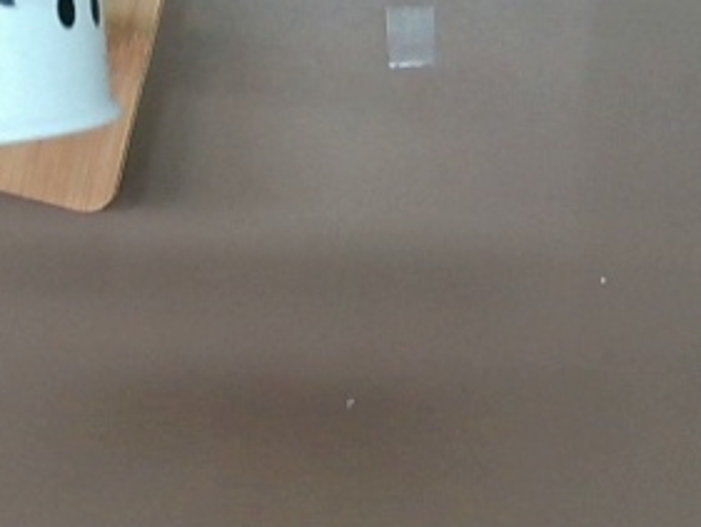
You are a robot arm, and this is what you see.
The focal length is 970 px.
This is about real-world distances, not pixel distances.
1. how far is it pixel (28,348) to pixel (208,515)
131 millimeters
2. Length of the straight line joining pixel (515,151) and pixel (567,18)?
72 millimeters
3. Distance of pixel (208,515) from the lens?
527 millimeters
